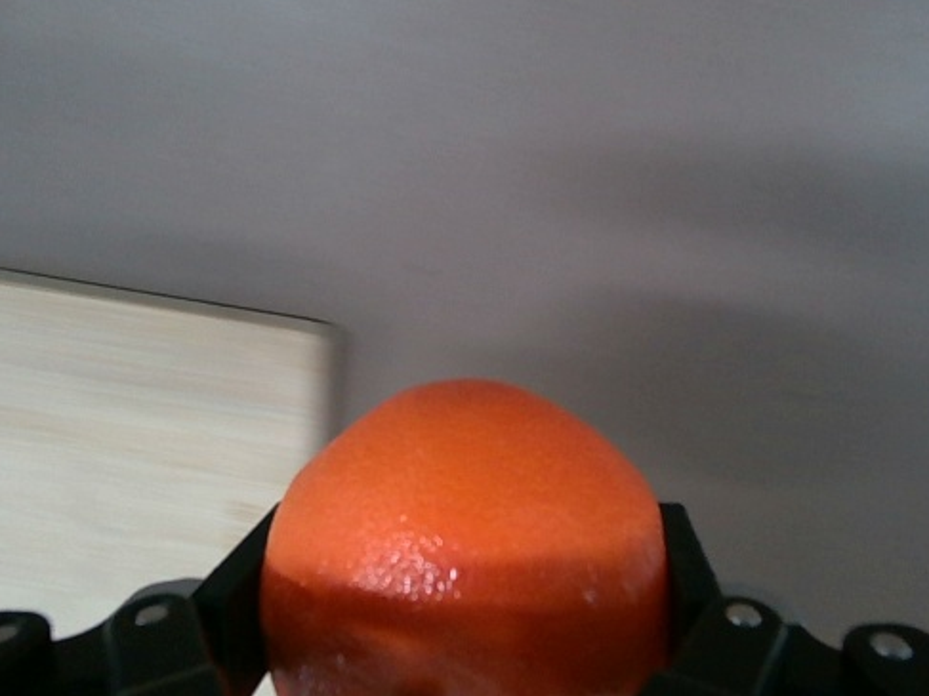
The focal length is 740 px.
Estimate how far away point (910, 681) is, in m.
0.095
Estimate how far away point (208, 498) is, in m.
0.324
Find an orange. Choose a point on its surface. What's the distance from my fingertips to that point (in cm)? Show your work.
Where the fingertips would meet: pixel (478, 556), depth ~ 16.4 cm
Orange: pixel (466, 559), depth ~ 11.0 cm
Forward = object depth - fingertip depth = 11.0 - 16.4 = -5.4 cm
Right of the fingertips ~ 0.2 cm
Down from the fingertips ~ -2.0 cm
Total distance = sqrt(forward**2 + right**2 + down**2) = sqrt((-5.4)**2 + 0.2**2 + (-2.0)**2) = 5.8 cm
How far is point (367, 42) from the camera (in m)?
0.287
